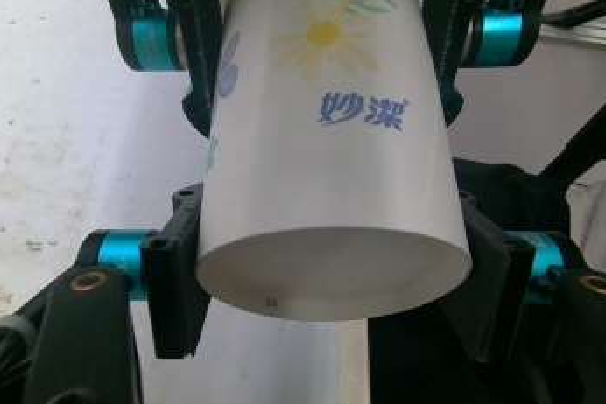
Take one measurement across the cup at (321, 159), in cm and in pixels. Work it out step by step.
Actual size: about 4.7 cm
Endpoints: (209, 159), (450, 159)
Size in pixels = 450 - 209 = 241 px
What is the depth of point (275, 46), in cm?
6.9
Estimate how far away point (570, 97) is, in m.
1.008
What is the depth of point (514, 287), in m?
0.069
